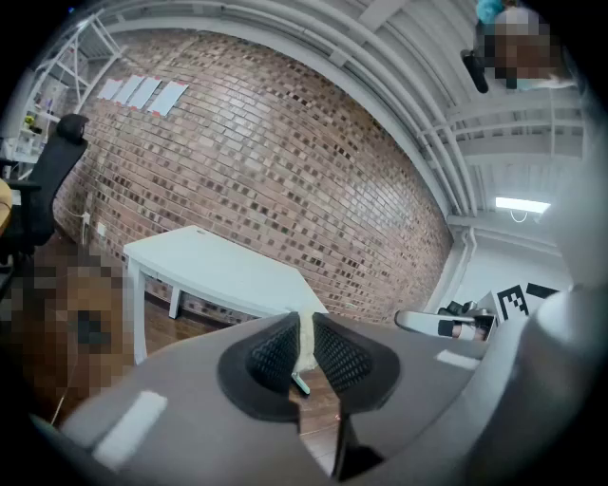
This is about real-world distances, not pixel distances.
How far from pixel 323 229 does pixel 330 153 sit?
61.8 cm

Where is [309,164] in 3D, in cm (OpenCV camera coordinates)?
(4.0, -58.5, 98.8)

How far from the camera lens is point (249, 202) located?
912mm

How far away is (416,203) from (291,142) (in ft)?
5.313

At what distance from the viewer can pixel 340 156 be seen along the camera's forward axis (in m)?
1.053

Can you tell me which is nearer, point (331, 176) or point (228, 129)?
point (228, 129)

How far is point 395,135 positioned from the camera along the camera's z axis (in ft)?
3.931

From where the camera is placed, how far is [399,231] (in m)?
1.453

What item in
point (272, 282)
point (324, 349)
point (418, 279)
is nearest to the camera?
point (324, 349)

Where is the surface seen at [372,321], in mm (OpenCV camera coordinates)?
(882, 1004, 1596)

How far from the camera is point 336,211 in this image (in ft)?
3.732

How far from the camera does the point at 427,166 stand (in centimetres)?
144.9

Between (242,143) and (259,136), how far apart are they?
0.131m

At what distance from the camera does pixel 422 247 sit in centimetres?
170.4

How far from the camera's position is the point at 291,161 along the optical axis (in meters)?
0.943

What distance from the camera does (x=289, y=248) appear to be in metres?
1.066

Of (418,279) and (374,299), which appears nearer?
(374,299)

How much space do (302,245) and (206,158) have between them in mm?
918

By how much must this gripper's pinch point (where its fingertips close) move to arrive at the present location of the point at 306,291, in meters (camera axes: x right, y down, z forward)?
(0.005, 0.211, 0.638)

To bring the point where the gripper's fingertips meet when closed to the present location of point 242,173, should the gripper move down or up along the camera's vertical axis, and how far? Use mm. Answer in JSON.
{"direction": "up", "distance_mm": 520}

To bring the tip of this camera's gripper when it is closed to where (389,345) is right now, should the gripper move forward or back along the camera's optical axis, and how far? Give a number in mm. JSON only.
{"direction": "back", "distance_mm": 55}

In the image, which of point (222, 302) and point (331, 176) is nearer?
point (222, 302)

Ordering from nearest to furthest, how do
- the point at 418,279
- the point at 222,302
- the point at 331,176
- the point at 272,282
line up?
the point at 222,302, the point at 272,282, the point at 331,176, the point at 418,279

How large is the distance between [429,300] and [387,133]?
3.034 metres

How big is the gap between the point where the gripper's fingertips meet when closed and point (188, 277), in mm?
456

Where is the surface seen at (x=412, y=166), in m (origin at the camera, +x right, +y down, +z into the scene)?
(1.311, -0.924, 1.359)

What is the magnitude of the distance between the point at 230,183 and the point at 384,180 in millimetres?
1363
